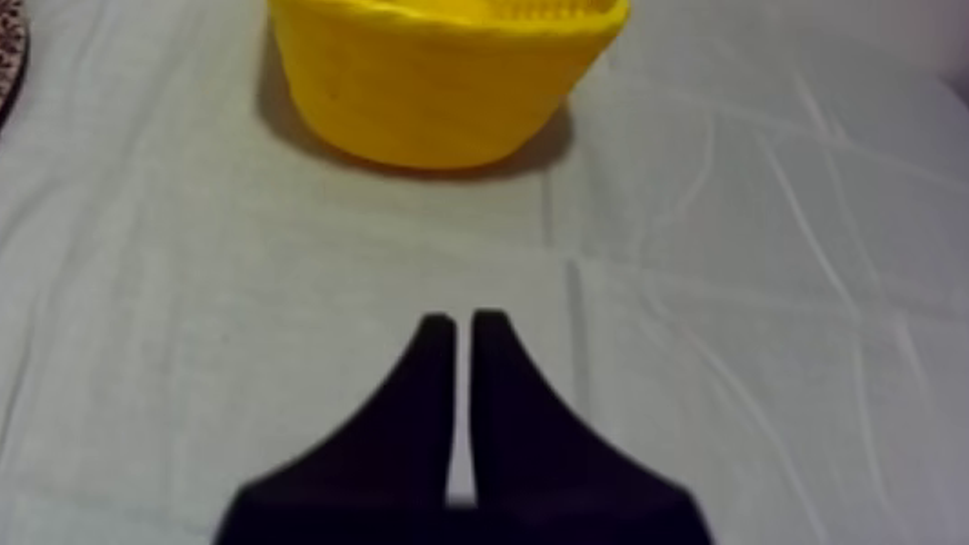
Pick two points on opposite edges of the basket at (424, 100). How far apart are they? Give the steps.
True size ≈ 16.3 cm
Edge pixels: (269, 16), (628, 16)
Size in pixels = 628 − 269 = 359 px
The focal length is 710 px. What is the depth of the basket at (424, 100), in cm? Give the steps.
Distance from the camera = focal length × true size / size in pixels = 710 × 16.3 / 359 = 32.2 cm
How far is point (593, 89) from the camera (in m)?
0.458
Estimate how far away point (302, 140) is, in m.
0.355
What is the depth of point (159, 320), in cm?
26.6
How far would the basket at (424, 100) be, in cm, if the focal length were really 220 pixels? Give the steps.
Distance from the camera = focal length × true size / size in pixels = 220 × 16.3 / 359 = 10.0 cm
